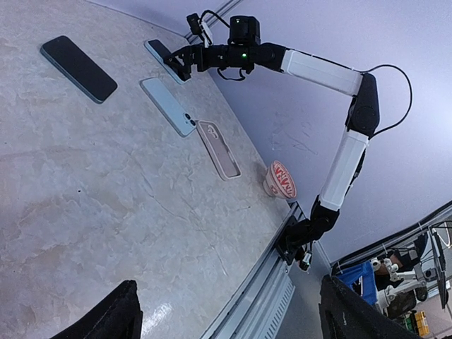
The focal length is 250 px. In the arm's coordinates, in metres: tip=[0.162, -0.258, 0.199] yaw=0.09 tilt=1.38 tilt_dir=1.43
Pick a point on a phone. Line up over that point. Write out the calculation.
Phone: at (60, 51)
Where the gripper would land: (78, 321)
Offset right in the image ≈ -0.199 m
Offset up in the image ≈ 0.324 m
Image right, in the arm's axes = (cos(yaw), sin(yaw)) = (cos(0.09), sin(0.09)) = (0.996, 0.090)
Image up, in the arm's axes = (-sin(yaw), cos(yaw)) = (-0.090, 0.996)
Move = offset right × image right + offset up × image up = -0.199 × (0.996, 0.090) + 0.324 × (-0.090, 0.996) = (-0.227, 0.305) m
Target = tip + move = (0.162, -0.258) + (-0.227, 0.305) = (-0.065, 0.047) m
Distance to move = √((-0.227)² + 0.305²) = 0.380 m
Lined up to begin with (within 0.02 m)? 0.380 ≥ 0.02, so no
